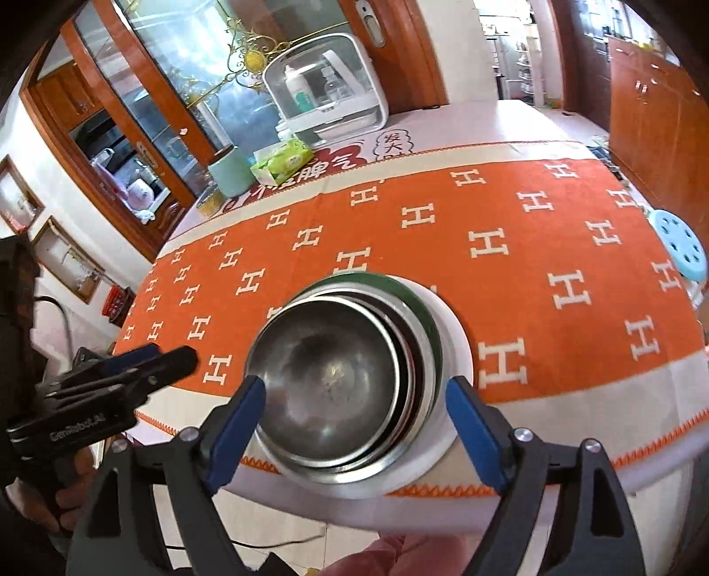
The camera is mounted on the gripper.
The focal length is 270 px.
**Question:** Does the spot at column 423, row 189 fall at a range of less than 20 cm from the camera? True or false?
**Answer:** False

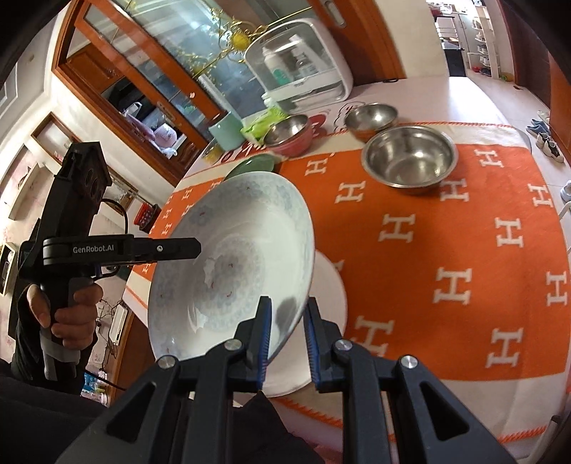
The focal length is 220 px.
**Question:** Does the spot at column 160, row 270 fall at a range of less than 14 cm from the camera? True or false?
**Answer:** False

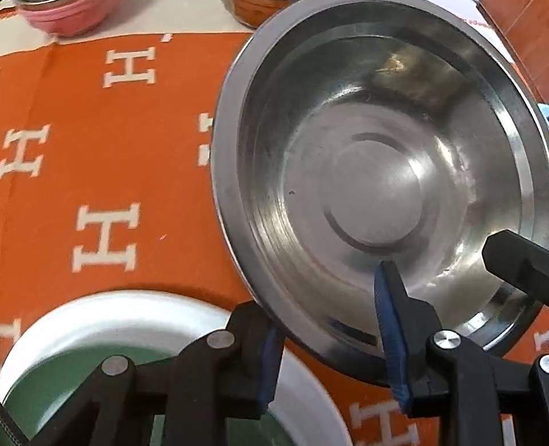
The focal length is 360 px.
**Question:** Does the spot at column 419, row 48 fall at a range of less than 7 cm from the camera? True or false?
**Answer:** False

